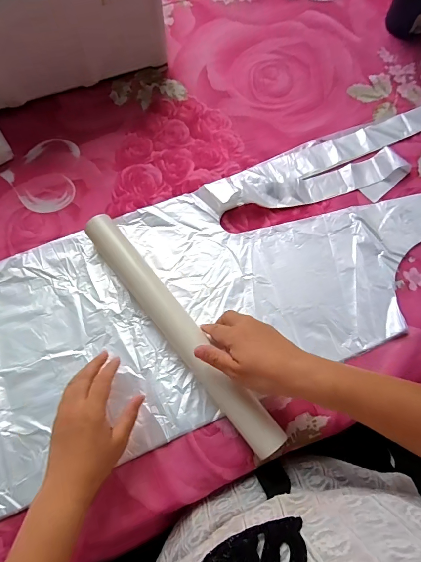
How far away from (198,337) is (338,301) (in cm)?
19.6

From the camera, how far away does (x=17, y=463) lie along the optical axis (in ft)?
1.205

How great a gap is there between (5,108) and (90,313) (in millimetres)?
374

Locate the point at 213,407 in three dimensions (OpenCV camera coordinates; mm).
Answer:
(5, 155, 392)

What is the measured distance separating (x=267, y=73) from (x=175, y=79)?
0.155 meters

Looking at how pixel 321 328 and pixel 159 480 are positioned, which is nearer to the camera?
pixel 159 480

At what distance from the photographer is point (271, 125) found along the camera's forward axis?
0.563 m

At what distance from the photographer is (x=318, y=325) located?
1.420ft

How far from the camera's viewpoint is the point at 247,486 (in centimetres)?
37.0

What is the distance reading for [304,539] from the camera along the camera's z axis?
225mm

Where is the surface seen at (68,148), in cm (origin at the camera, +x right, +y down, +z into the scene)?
(-21.4, -19.7, 54.6)

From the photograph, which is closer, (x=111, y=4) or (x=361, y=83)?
(x=111, y=4)

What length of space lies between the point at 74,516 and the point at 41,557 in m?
0.036

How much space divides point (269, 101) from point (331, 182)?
0.586 feet

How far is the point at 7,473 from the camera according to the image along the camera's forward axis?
1.196ft

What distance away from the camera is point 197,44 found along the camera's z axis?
24.95 inches

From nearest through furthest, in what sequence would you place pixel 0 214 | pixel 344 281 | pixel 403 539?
pixel 403 539 < pixel 344 281 < pixel 0 214

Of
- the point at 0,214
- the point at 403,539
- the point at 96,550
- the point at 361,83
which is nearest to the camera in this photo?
the point at 403,539

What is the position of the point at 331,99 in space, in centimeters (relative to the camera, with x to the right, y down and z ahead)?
(20.1, -29.1, 58.1)

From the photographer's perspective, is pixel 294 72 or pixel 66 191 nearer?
pixel 66 191

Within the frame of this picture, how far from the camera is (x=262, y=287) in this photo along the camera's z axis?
45.5 centimetres

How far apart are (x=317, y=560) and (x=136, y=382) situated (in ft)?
0.860

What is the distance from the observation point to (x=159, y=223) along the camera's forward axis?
1.613 ft
